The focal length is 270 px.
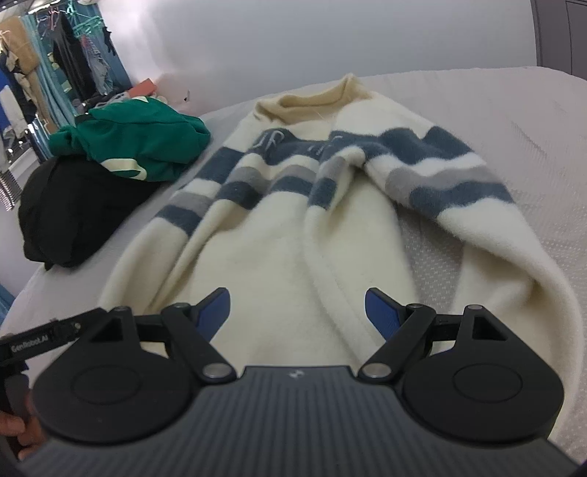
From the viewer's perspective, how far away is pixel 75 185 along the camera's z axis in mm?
418

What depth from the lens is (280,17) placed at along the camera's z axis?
1.231 m

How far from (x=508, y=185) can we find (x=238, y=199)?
12.41 inches

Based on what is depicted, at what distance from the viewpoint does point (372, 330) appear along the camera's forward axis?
172mm

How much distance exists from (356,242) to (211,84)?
1857 mm

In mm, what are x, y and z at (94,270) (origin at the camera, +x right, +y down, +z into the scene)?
(-383, 73, 401)

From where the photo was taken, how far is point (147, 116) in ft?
1.658

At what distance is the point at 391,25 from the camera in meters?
1.128

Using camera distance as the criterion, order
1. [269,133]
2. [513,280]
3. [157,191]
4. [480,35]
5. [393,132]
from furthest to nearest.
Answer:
1. [480,35]
2. [157,191]
3. [269,133]
4. [393,132]
5. [513,280]

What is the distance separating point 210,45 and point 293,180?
1.688 meters

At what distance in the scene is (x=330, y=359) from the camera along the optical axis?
6.59 inches

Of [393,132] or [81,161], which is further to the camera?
[81,161]

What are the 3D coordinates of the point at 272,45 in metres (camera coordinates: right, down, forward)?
(-0.173, -1.111, 1.370)

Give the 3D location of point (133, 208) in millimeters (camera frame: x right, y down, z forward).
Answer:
(-364, -49, 517)

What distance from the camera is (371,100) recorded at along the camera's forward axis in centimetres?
44.2

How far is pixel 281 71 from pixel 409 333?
1.740 metres

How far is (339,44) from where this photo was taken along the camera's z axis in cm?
128.8

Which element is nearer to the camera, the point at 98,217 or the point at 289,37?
the point at 98,217

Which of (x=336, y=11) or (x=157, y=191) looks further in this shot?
(x=336, y=11)

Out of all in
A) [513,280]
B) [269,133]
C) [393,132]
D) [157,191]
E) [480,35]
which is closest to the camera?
[513,280]

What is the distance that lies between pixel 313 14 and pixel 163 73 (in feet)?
3.871

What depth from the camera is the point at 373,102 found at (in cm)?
43.1

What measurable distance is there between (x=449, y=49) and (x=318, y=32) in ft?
2.458
